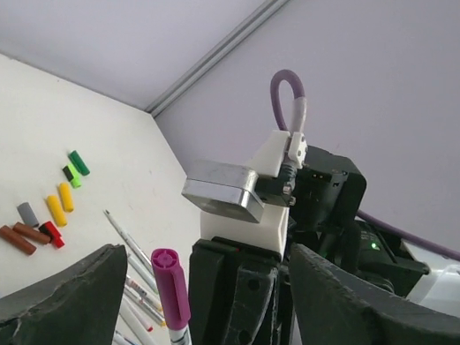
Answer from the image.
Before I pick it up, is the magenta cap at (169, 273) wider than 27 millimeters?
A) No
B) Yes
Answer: A)
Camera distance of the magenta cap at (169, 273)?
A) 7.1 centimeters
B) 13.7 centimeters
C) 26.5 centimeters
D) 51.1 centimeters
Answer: B)
